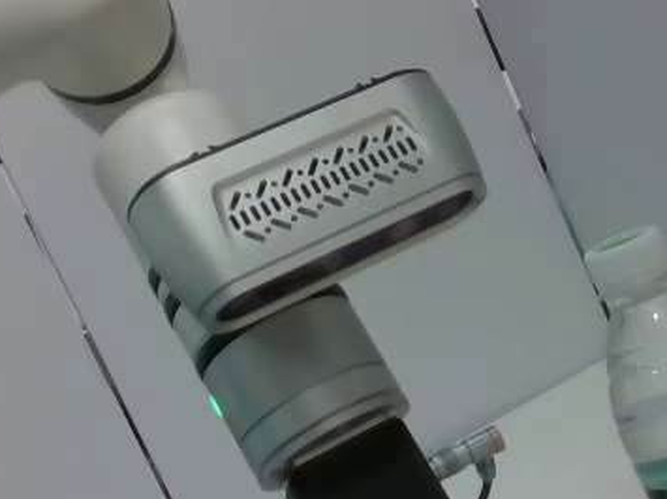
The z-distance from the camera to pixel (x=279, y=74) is 91.1 cm.
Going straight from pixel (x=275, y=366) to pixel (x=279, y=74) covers 57.1 cm.
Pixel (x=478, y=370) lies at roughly 94.7 cm from the camera.
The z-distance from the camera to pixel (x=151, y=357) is 87.2 cm.
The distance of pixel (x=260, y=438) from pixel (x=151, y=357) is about 51.5 cm.
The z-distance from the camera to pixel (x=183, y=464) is 87.6 cm.
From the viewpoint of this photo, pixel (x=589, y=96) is 87.3 cm away.
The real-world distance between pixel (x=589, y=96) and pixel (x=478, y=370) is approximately 24.3 cm.
